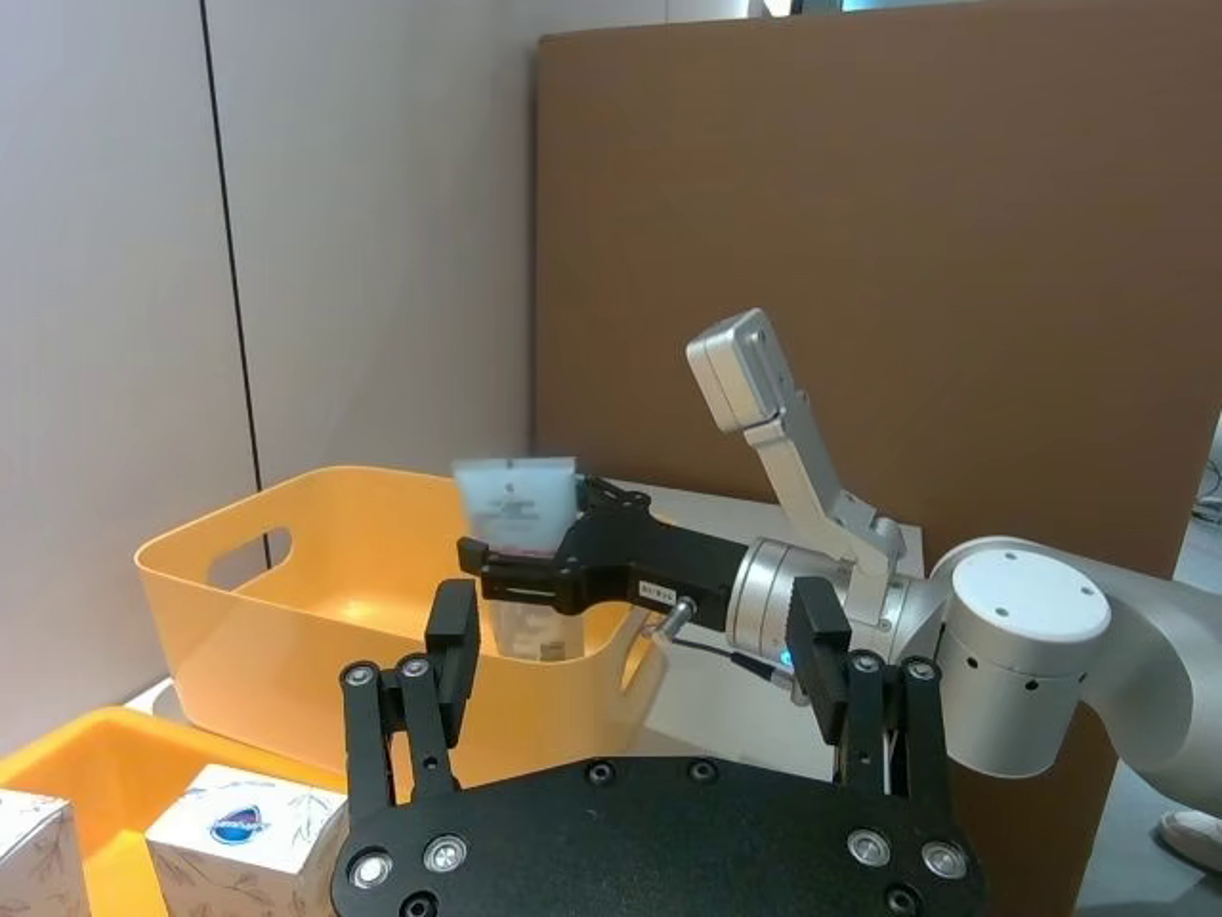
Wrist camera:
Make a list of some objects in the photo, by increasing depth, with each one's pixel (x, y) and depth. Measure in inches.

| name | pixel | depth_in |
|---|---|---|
| white tissue pack | [237, 843] | 10.1 |
| orange plastic bin | [121, 770] | 14.6 |
| yellow plastic basket | [258, 663] | 16.0 |
| brown cardboard panel | [982, 243] | 28.6 |

